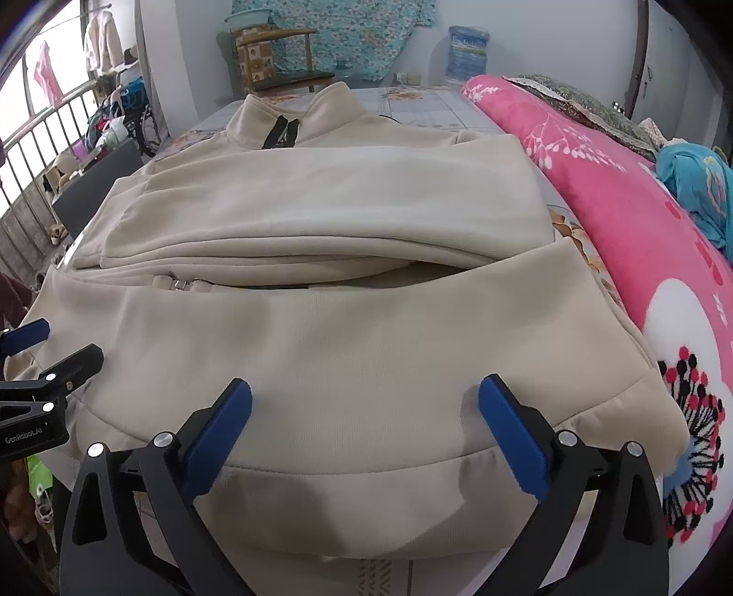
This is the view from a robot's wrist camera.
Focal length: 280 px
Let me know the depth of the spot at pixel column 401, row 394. 0.110 metres.
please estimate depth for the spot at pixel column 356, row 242 0.138 metres.
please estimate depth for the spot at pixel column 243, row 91 1.443 metres.
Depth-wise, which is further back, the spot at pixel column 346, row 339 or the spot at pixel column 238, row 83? The spot at pixel column 238, row 83.
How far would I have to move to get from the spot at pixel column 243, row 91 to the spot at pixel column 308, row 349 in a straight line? 2.162 metres.
